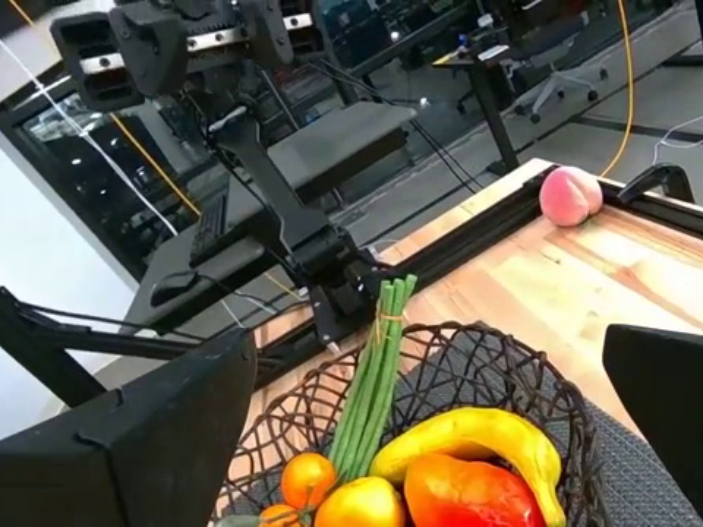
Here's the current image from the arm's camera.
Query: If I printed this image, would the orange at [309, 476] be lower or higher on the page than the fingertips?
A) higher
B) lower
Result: B) lower
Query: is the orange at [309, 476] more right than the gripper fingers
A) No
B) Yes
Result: A) No
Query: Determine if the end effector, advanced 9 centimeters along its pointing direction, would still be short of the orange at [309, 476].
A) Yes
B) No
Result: A) Yes
